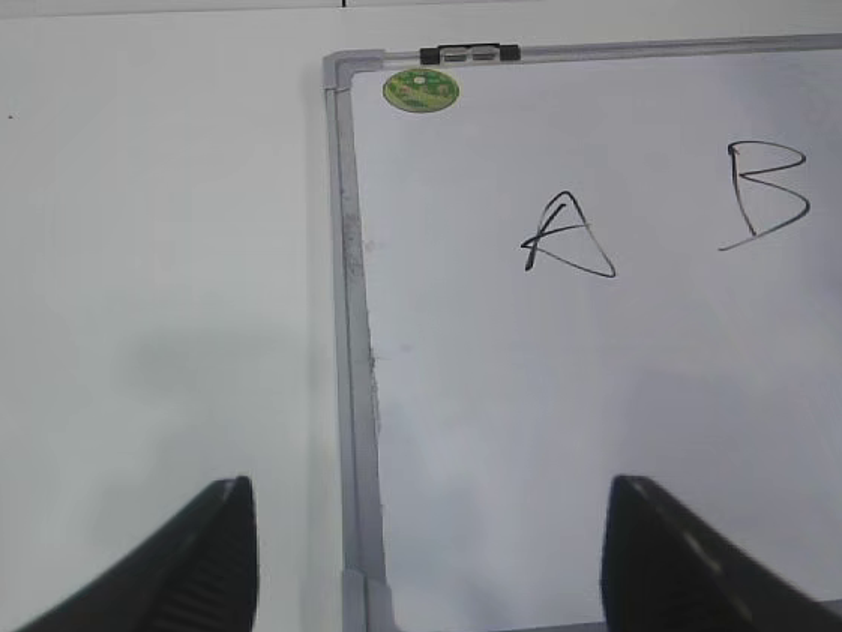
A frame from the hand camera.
fingertip move to the board at (387, 631) (L/R, U/D, F/B): left by 0.5 in, down by 4.7 in, forward by 4.2 in
